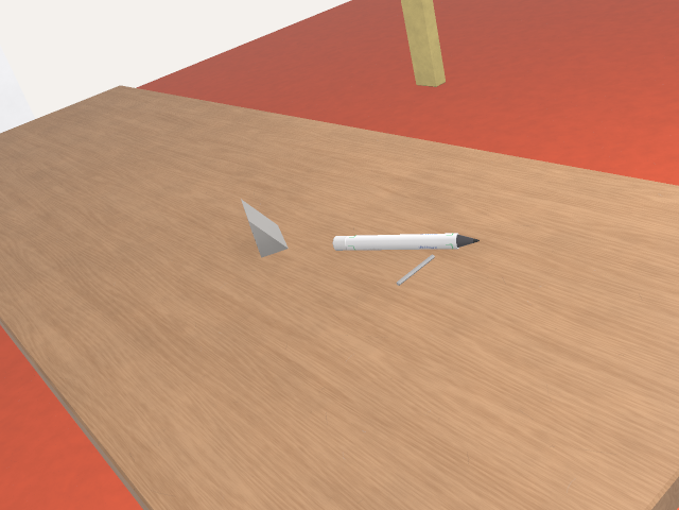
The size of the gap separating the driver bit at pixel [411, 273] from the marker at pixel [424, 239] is 1.0 cm.
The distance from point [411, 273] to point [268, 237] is 16.8 cm.
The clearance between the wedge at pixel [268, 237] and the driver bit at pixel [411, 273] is 15.4 cm.
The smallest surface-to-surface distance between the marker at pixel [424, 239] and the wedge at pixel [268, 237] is 5.8 cm.
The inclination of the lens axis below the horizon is 29 degrees.
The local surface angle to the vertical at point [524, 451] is 90 degrees.
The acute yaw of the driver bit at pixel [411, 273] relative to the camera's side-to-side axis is 44 degrees.
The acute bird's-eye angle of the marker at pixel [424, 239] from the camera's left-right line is 21 degrees.
